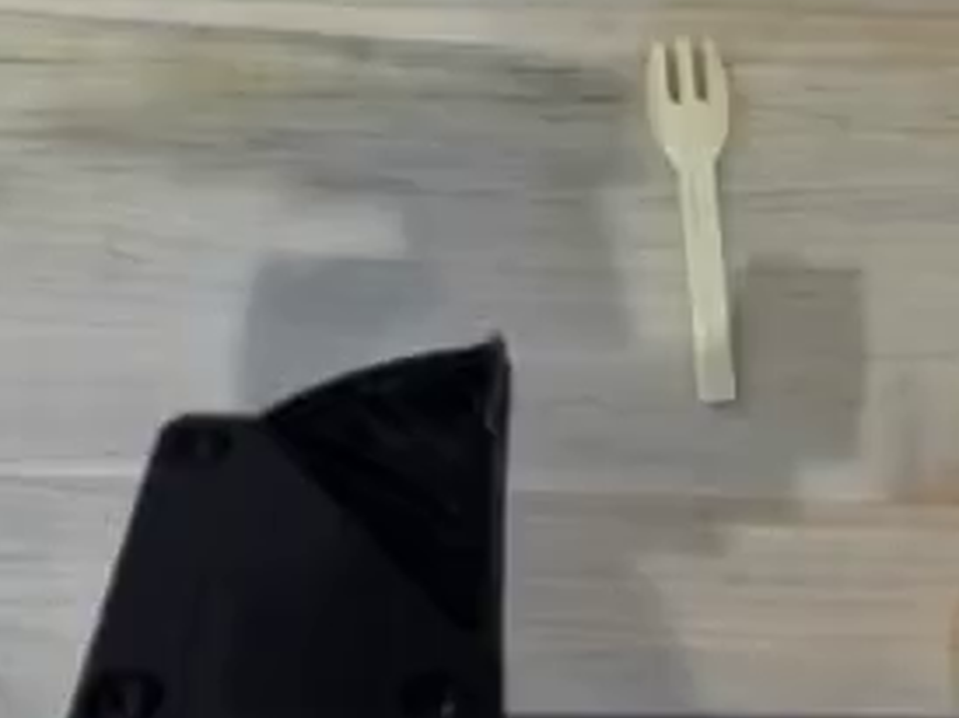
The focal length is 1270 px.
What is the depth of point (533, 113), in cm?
39.3
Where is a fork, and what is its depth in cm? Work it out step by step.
Position in the image: (698, 201)
Endpoints: (685, 36), (695, 379)
Size in the image = √((695 - 685)² + (379 - 36)²) = 343 px
True size ≈ 10.7 cm
Distance from the camera = focal length × true size / size in the image = 1270 × 10.7 / 343 = 39.6 cm
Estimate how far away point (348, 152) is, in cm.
38.7
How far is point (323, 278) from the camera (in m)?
0.39
